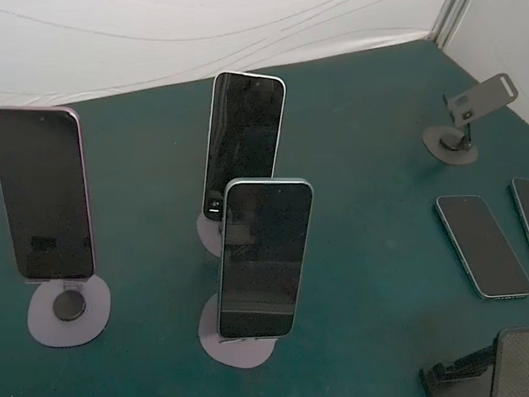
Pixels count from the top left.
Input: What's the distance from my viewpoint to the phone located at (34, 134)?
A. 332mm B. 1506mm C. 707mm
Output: A.
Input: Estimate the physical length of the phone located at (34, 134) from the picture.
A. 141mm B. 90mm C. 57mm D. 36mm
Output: A.
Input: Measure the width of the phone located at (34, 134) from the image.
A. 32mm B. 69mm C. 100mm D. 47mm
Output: B.
